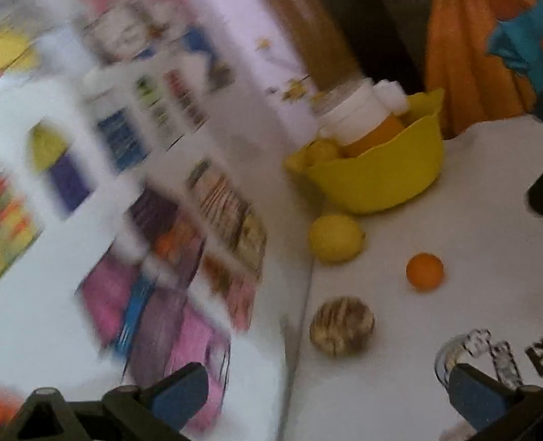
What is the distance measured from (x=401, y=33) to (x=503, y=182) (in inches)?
18.01

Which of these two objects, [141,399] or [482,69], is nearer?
[141,399]

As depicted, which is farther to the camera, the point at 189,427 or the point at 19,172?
the point at 189,427

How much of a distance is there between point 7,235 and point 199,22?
15.93 inches

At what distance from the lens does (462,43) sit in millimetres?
652

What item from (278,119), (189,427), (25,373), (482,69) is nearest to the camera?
(25,373)

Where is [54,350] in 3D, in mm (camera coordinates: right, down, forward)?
(-103, 55, 146)

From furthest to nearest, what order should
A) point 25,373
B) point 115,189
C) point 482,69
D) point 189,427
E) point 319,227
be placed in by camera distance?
point 482,69 > point 319,227 > point 115,189 > point 189,427 > point 25,373

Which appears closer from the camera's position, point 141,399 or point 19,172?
point 141,399

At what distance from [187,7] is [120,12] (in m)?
0.162

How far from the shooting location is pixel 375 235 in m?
0.431

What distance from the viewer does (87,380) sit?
0.507 ft

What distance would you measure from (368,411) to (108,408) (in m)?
0.209

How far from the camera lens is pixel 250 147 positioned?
1.427 ft

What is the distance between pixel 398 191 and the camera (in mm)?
425

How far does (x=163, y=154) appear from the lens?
281mm

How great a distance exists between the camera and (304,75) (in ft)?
1.636

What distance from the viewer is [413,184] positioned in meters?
0.423

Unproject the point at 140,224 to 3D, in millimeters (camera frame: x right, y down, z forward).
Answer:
(-83, 1, 228)

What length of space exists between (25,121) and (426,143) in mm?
390

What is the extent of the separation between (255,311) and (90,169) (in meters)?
0.163

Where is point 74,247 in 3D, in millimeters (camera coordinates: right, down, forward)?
(-104, 10, 179)

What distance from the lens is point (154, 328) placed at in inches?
8.02
